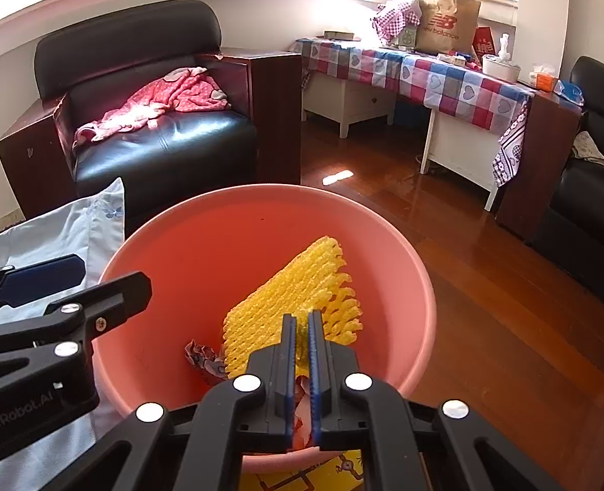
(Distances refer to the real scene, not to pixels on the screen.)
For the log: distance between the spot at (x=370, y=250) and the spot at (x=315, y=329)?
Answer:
6.2 inches
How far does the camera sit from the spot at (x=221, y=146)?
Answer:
33.3 inches
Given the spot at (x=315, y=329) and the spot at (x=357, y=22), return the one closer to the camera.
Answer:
The spot at (x=315, y=329)
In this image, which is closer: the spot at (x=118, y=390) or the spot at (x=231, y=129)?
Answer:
The spot at (x=118, y=390)
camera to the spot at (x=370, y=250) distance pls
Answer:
10.0 inches
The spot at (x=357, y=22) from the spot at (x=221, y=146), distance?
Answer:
45.8 inches
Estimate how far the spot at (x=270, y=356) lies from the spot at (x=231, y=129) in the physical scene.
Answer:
34.5 inches
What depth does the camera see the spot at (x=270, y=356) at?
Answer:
3.7 inches
